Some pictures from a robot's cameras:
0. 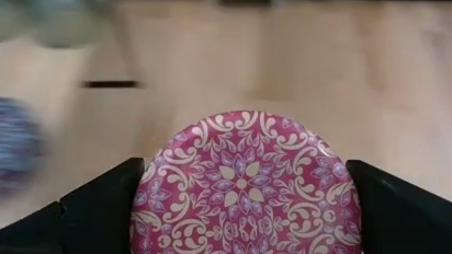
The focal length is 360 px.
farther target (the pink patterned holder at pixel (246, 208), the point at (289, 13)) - the point at (289, 13)
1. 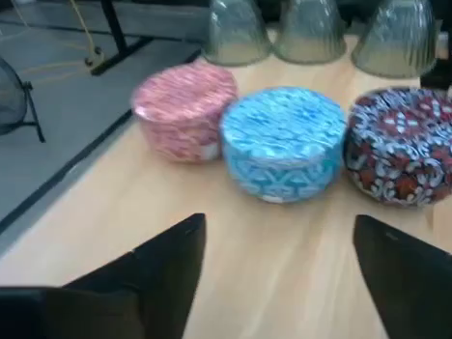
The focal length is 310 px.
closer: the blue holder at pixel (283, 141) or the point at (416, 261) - the point at (416, 261)
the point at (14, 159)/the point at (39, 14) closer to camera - the point at (14, 159)
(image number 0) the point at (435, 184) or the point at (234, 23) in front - the point at (435, 184)
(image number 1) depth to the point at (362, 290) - 5.2 inches
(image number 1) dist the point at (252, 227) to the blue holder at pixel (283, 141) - 1.9 inches
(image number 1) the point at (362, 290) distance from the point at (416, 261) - 2.8 inches
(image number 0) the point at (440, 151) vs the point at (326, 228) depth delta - 12.5 inches
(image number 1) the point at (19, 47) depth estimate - 123.3 inches
